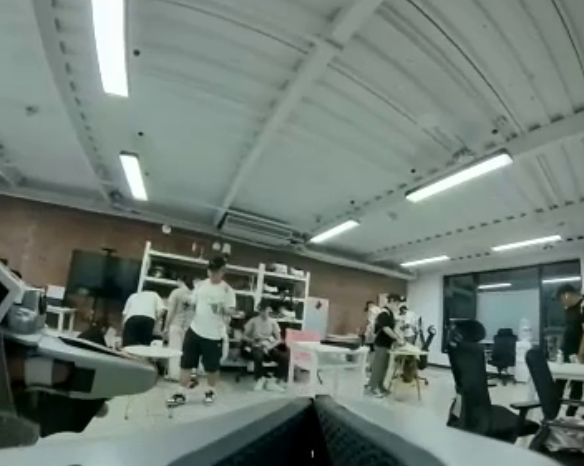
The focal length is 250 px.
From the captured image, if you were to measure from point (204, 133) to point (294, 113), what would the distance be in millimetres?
1030

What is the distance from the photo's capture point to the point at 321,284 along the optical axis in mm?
5163

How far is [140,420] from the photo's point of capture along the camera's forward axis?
5.506 ft

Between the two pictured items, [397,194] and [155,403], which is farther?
[397,194]

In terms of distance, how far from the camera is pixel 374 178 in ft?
10.28

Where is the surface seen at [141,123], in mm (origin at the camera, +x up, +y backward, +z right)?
(1220, -2524, -1624)

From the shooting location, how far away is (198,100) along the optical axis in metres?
2.24

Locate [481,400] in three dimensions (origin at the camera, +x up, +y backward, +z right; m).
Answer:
(-0.974, -1.048, 1.137)

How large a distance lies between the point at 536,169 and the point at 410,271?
140.22 inches

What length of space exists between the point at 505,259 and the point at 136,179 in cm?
662.7

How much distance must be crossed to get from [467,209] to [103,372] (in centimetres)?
429.8

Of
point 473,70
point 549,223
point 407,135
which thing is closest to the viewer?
point 473,70

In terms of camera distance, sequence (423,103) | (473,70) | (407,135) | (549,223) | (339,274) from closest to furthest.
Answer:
(473,70)
(423,103)
(407,135)
(549,223)
(339,274)

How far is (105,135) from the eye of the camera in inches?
105.04

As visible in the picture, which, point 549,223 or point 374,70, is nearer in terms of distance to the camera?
point 374,70

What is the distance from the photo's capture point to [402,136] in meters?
2.34

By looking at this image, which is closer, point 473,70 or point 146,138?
point 473,70

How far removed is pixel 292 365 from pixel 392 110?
111.74 inches

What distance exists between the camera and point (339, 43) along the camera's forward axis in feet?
4.60

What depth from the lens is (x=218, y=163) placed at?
126.86 inches

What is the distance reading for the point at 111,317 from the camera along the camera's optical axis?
3.42 m

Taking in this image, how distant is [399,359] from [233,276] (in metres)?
3.23

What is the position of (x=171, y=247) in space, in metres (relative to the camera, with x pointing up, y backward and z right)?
(-0.212, -4.155, -2.059)
